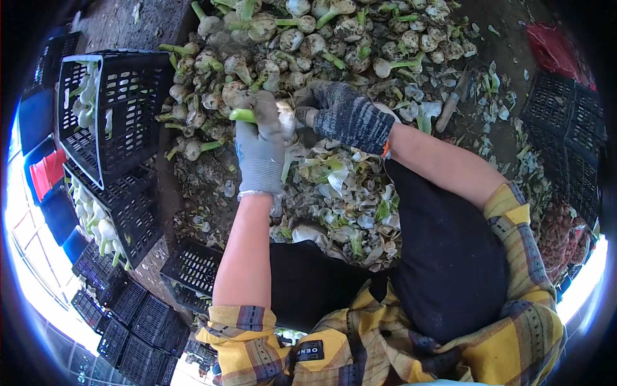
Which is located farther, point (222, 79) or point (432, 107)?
point (432, 107)

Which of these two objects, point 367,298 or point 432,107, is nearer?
point 367,298

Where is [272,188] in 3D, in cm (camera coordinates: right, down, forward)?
(-4.4, -0.3, 23.0)

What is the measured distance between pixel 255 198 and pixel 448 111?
51.3cm

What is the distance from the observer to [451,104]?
39.0 centimetres

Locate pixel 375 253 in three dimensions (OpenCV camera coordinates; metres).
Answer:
(0.180, 0.171, 0.506)

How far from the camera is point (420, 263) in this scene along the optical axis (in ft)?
0.56

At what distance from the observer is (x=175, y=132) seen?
501mm

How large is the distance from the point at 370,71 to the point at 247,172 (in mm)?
378

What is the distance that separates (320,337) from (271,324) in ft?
0.23

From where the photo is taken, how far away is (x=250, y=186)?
0.737ft

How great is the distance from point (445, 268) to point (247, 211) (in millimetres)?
217

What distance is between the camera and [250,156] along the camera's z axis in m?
0.22

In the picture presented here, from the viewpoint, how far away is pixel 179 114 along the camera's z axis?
0.42 m

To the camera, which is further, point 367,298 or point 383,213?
point 383,213

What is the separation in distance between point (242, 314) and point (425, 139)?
299 millimetres

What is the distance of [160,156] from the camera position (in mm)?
485

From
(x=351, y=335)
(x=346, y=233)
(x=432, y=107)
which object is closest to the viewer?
(x=351, y=335)

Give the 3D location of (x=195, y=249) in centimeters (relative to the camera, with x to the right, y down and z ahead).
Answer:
(-49.0, 25.1, 71.9)

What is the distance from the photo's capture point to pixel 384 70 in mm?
354

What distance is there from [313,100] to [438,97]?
1.337ft

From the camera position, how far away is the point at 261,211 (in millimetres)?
234

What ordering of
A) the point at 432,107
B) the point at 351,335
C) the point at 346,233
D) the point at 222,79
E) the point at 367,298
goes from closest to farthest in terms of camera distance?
the point at 351,335 → the point at 367,298 → the point at 222,79 → the point at 432,107 → the point at 346,233
